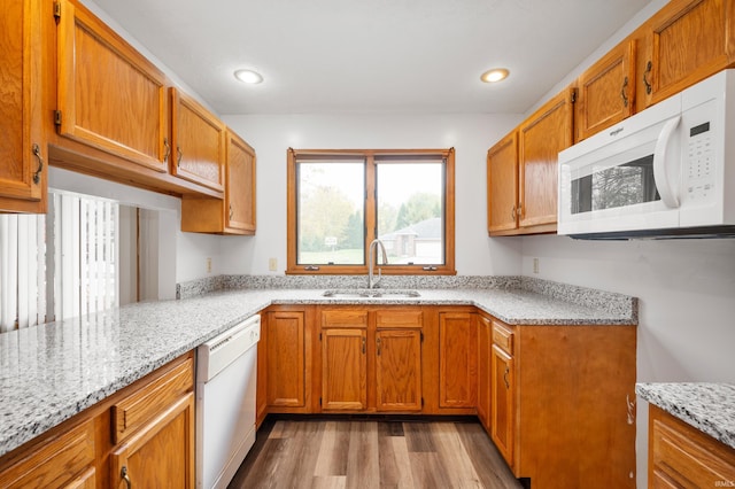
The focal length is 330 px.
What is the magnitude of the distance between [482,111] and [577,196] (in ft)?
5.31

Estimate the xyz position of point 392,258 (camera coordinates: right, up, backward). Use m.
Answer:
(0.22, -0.13, -2.93)

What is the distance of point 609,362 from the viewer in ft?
5.44

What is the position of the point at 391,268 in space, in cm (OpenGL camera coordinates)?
(21, -21, -287)

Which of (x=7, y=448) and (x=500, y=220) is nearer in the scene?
(x=7, y=448)

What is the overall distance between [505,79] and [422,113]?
731mm

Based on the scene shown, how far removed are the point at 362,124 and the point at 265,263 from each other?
1497 mm

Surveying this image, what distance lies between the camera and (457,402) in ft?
7.56

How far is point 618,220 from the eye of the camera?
1.24m

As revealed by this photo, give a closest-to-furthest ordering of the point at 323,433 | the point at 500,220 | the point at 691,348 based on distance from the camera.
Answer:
the point at 691,348 < the point at 323,433 < the point at 500,220

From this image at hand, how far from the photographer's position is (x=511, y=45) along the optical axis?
1902 millimetres

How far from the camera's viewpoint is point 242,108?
2.76m

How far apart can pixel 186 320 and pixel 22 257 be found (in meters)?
0.71

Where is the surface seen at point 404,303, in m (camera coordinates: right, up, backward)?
(0.26, -0.42, -2.30)

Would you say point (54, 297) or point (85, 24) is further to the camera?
point (54, 297)

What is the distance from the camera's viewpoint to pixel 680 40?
114 cm

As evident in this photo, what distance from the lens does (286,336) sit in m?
2.32

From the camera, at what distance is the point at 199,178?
6.37 feet

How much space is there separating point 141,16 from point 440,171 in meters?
2.27

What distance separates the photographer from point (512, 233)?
2400mm

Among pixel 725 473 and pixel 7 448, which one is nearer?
pixel 7 448

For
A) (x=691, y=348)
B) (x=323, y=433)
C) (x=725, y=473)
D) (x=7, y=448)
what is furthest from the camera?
(x=323, y=433)

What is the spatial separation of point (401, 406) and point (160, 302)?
1.78 meters
